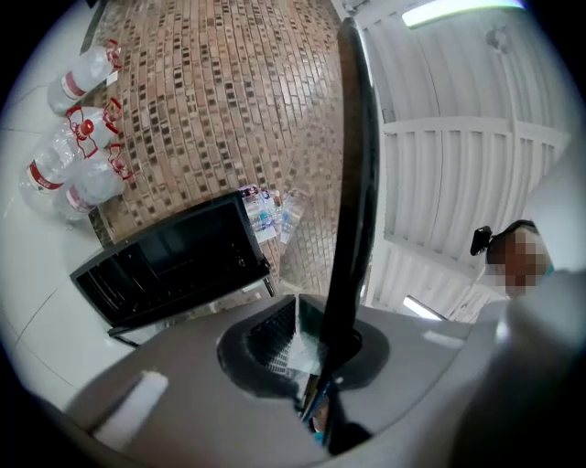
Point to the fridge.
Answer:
[166,264]

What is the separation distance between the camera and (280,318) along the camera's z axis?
0.270 feet

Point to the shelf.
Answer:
(355,164)
